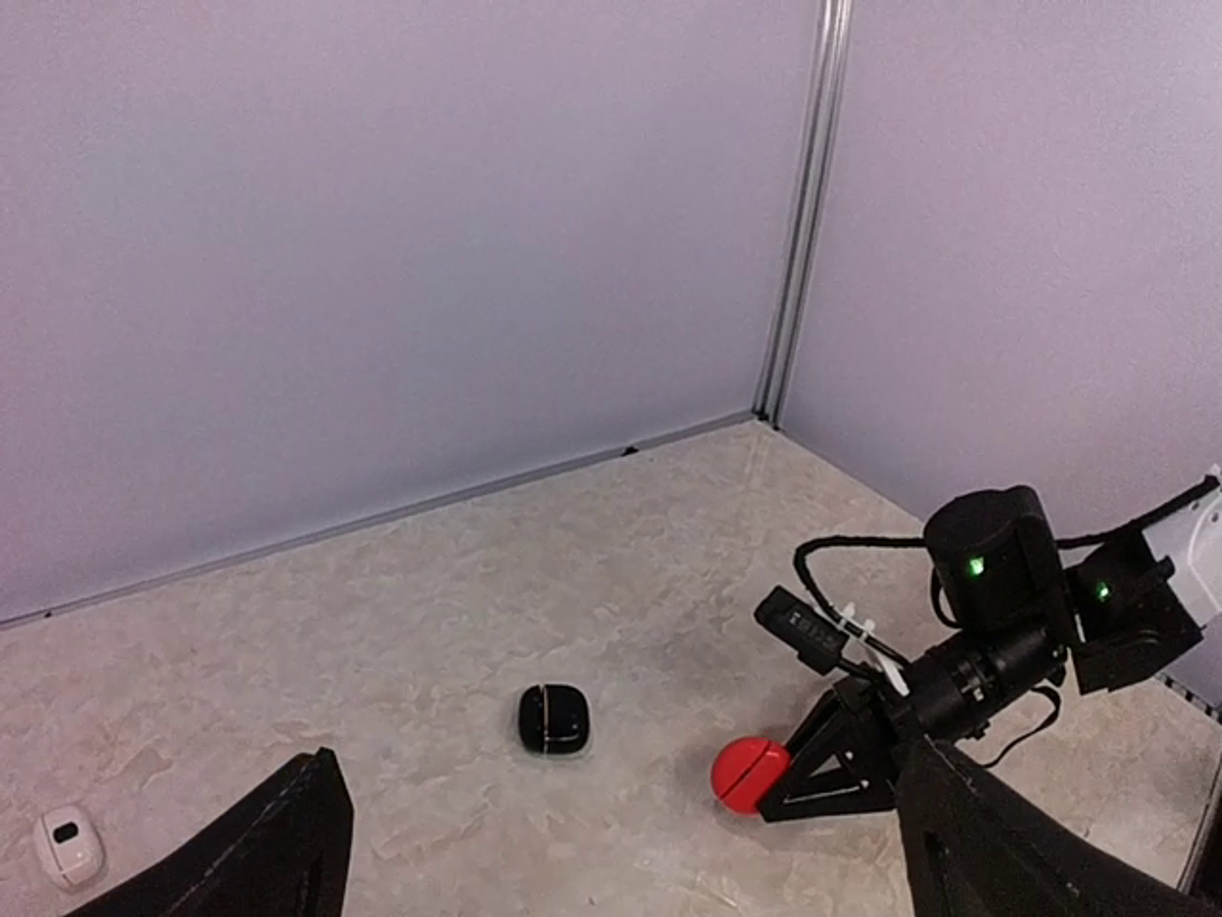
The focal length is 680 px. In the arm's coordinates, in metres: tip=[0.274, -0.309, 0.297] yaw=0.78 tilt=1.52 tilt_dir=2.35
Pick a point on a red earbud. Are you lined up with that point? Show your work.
Red earbud: at (749, 765)
Where the gripper would land, going straight down: below the picture
Offset right in the picture: about 0.105 m
Offset up in the picture: about 0.172 m
Picture right, in the arm's axes = (cos(yaw), sin(yaw)) = (cos(0.78), sin(0.78)) = (0.711, 0.703)
Picture up, in the arm's axes = (-sin(yaw), cos(yaw)) = (-0.703, 0.711)
Move = offset right * picture right + offset up * picture up = 0.105 * (0.711, 0.703) + 0.172 * (-0.703, 0.711) = (-0.046, 0.196) m
Target = tip + move = (0.274, -0.309) + (-0.046, 0.196) = (0.228, -0.113) m
Length of the move = sqrt((-0.046)^2 + 0.196^2) = 0.201 m
Lined up (within 0.02 m)? 0.201 >= 0.02, so no
